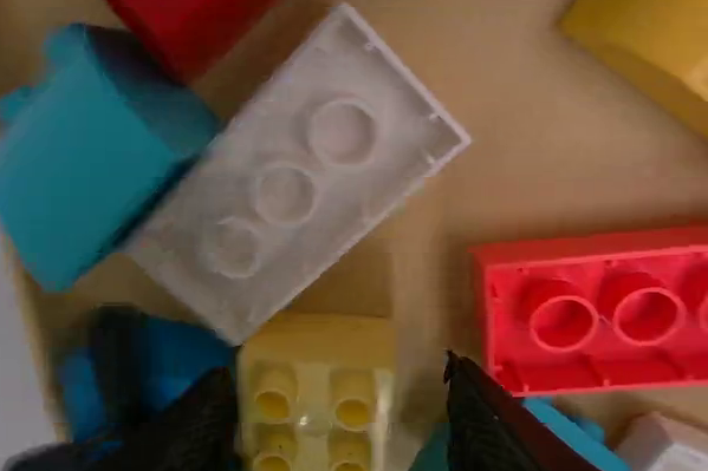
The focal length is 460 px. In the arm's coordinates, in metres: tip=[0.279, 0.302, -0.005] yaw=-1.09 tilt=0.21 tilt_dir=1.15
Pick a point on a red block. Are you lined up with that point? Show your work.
Red block: at (602, 309)
Spot straight below the gripper: (342, 386)
Gap right in the image ≈ 0.051 m
Gap up in the image ≈ 0.016 m
Image right, in the arm's axes = (cos(yaw), sin(yaw)) = (cos(-1.09), sin(-1.09)) = (0.462, -0.887)
Image up, in the arm's axes = (-sin(yaw), cos(yaw)) = (0.887, 0.462)
Move = gap right × image right + gap up × image up = 0.051 × (0.462, -0.887) + 0.016 × (0.887, 0.462) = (0.038, -0.038) m
New position = tip + move = (0.279, 0.302) + (0.038, -0.038) = (0.317, 0.264) m
Distance to move = √(0.038² + (-0.038)²) = 0.054 m
Lined up (within 0.02 m)? 0.054 ≥ 0.02, so no
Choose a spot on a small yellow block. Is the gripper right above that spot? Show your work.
Small yellow block: at (316, 390)
Spot straight below the gripper: (342, 386)
Gap right in the image ≈ -0.004 m
Gap up in the image ≈ 0.005 m
Image right, in the arm's axes = (cos(yaw), sin(yaw)) = (cos(-1.09), sin(-1.09)) = (0.462, -0.887)
Image up, in the arm's axes = (-sin(yaw), cos(yaw)) = (0.887, 0.462)
Move = gap right × image right + gap up × image up = -0.004 × (0.462, -0.887) + 0.005 × (0.887, 0.462) = (0.003, 0.006) m
New position = tip + move = (0.279, 0.302) + (0.003, 0.006) = (0.282, 0.308) m
Distance to move = √(0.003² + 0.006²) = 0.007 m
Lined up (within 0.02 m)? 0.007 < 0.02, so yes
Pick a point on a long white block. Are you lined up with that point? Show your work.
Long white block: at (306, 174)
Spot straight below the gripper: (342, 386)
Gap right in the image ≈ -0.007 m
Gap up in the image ≈ 0.043 m
Image right, in the arm's axes = (cos(yaw), sin(yaw)) = (cos(-1.09), sin(-1.09)) = (0.462, -0.887)
Image up, in the arm's axes = (-sin(yaw), cos(yaw)) = (0.887, 0.462)
Move = gap right × image right + gap up × image up = -0.007 × (0.462, -0.887) + 0.043 × (0.887, 0.462) = (0.035, 0.026) m
New position = tip + move = (0.279, 0.302) + (0.035, 0.026) = (0.314, 0.328) m
Distance to move = √(0.035² + 0.026²) = 0.044 m
Lined up (within 0.02 m)? 0.044 ≥ 0.02, so no
